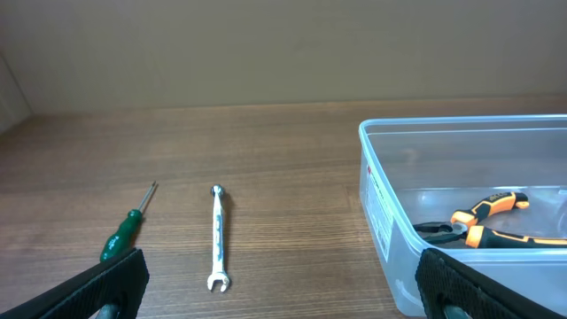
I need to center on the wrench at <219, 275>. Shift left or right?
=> Left.
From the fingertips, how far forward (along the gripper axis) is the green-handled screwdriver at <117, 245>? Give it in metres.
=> Around 0.154 m.
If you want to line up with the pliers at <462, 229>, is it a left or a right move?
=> Right.
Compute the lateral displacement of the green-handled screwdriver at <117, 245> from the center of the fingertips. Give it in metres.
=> Left 0.172 m.
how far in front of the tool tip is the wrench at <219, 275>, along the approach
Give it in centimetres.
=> Around 12.4 cm.
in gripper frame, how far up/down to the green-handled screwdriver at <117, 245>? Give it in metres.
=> Down 0.135 m.
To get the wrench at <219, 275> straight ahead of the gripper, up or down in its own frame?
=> Down.
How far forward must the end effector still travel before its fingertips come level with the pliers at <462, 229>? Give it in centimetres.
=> Around 16.0 cm.
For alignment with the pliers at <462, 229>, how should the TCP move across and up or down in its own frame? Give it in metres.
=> Right 0.181 m and down 0.119 m.
